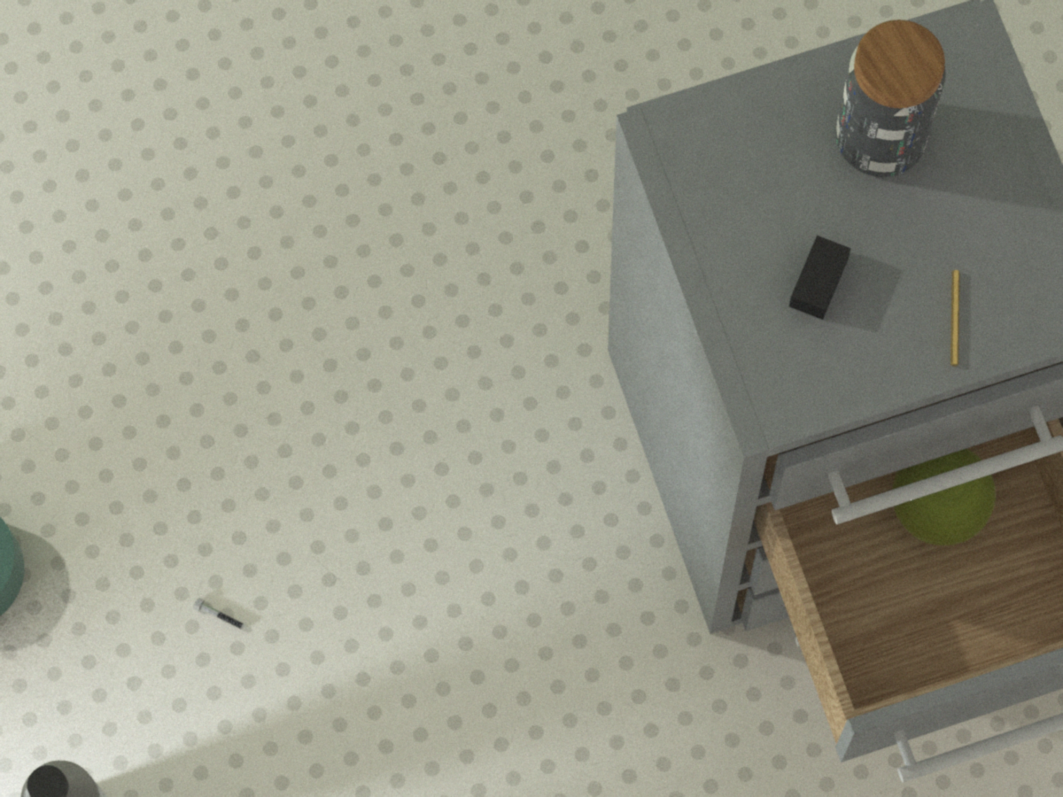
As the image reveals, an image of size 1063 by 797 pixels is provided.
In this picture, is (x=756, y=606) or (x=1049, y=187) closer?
(x=1049, y=187)

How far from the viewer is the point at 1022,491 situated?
223.5cm

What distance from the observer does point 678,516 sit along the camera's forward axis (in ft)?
7.998

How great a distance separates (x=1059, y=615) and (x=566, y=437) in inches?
19.85

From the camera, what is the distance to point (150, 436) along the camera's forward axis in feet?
8.316

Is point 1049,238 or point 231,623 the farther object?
point 231,623

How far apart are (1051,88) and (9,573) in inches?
39.48

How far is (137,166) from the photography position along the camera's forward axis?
2612 mm

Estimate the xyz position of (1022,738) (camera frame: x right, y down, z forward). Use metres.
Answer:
(0.352, 0.244, 2.122)

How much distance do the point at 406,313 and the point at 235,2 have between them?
33.7cm

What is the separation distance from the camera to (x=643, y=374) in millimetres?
2369

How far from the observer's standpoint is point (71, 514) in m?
2.514

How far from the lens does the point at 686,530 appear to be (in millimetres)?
2410

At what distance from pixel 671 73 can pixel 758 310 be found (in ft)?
2.131

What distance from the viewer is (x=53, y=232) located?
259.4 cm

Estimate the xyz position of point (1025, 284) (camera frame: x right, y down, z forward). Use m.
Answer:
(0.339, -0.078, 2.030)

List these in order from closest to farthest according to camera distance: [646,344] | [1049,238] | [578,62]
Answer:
[1049,238] < [646,344] < [578,62]
